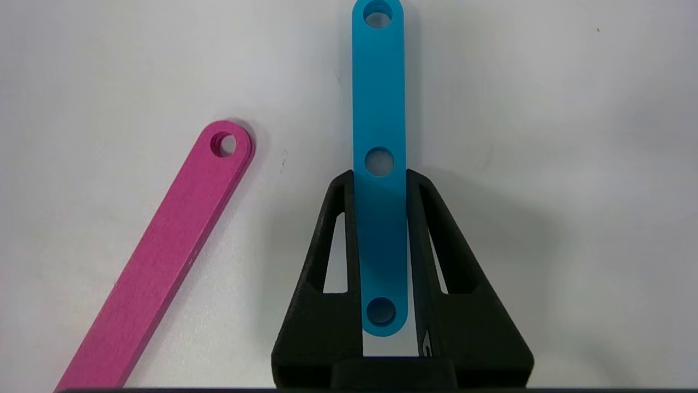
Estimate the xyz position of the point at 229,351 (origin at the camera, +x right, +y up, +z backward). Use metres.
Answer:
(-0.041, -0.050, -0.118)

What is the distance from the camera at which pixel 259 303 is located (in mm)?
118

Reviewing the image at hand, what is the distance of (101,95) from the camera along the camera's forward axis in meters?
0.12

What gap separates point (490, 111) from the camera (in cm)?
11.6

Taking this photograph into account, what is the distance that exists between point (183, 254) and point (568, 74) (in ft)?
0.46

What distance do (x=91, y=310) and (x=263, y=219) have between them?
66 mm

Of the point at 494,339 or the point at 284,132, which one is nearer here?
the point at 494,339

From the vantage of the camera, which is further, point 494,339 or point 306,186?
point 306,186

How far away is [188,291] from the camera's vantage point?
119 mm

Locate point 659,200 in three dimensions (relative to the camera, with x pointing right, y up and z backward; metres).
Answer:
(0.101, 0.000, -0.116)

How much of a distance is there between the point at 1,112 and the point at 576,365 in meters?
0.21

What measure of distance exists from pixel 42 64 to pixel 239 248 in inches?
3.64

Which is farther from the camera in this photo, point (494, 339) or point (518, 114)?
point (518, 114)

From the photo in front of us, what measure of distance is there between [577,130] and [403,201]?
2.44 inches

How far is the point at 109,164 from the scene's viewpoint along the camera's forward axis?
12.0cm

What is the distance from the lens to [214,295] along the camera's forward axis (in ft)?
0.39

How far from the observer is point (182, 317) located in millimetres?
119

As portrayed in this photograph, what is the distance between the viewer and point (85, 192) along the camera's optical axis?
120 mm

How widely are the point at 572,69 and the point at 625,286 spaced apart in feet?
0.24

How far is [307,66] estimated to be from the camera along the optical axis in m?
0.12

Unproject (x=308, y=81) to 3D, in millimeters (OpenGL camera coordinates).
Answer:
(-14, 40, -119)
